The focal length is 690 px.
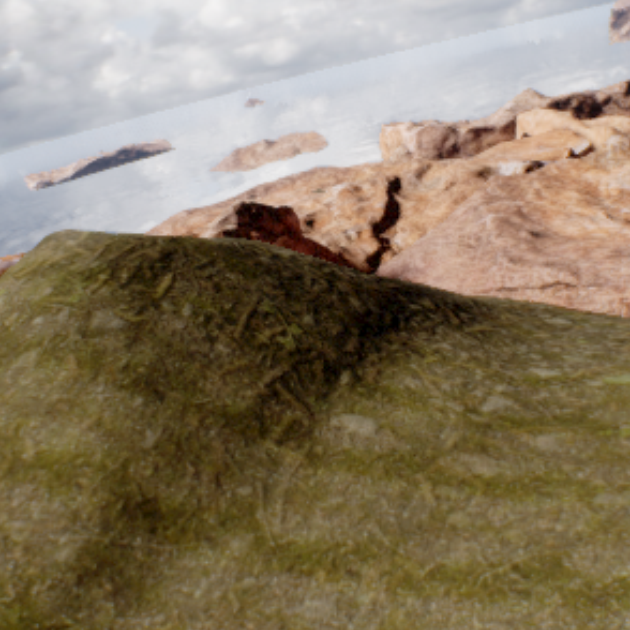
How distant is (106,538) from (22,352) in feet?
23.2

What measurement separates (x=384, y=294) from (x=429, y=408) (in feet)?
24.6

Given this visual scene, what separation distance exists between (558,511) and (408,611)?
3740 mm

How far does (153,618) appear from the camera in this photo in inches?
518

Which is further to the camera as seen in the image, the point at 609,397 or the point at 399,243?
the point at 399,243

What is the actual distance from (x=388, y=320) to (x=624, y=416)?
27.3ft

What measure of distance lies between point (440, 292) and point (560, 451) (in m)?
14.0

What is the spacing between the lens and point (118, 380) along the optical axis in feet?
59.3

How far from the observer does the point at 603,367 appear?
69.6 ft

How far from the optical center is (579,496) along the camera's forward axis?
14142 mm

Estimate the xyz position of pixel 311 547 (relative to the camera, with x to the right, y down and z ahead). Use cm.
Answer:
(-4, 438, 1413)

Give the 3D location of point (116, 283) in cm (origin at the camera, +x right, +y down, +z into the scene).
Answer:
(-592, -105, 2082)

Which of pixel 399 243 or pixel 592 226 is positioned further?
pixel 399 243

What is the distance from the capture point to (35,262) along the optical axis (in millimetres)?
22819

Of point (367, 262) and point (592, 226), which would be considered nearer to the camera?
point (592, 226)

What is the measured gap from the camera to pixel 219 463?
639 inches

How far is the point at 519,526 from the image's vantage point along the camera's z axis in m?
13.7

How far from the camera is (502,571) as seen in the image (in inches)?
495

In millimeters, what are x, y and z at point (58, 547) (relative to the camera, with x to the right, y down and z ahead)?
(-4979, 4407, 14385)

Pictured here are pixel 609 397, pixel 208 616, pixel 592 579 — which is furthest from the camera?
pixel 609 397

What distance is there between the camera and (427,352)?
21497 mm

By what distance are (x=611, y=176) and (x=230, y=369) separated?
146 feet

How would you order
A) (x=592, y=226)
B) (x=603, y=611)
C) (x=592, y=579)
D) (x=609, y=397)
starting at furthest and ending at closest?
(x=592, y=226)
(x=609, y=397)
(x=592, y=579)
(x=603, y=611)
